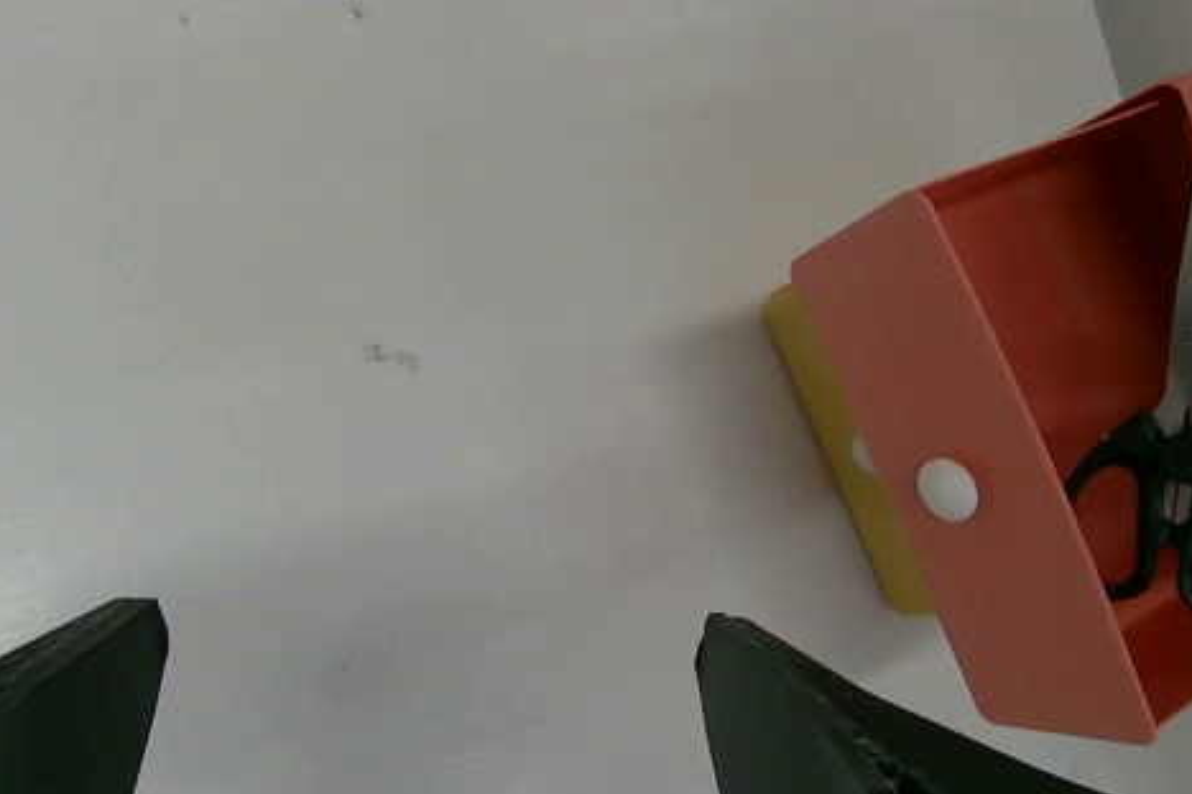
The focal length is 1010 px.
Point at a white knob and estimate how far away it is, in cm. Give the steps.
Location: (950, 494)
Edges: (923, 464), (970, 511)
Apparent size = sqrt((970 - 923)^2 + (511 - 464)^2) = 66 px
Physical size ≈ 2.1 cm
Distance from the camera = focal length * physical size / apparent size = 1010 * 2.1 / 66 = 32.1 cm
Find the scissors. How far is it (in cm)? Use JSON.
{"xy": [1188, 455], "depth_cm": 29.5}
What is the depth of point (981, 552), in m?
0.33
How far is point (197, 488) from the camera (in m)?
0.41
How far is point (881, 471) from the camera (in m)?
0.35
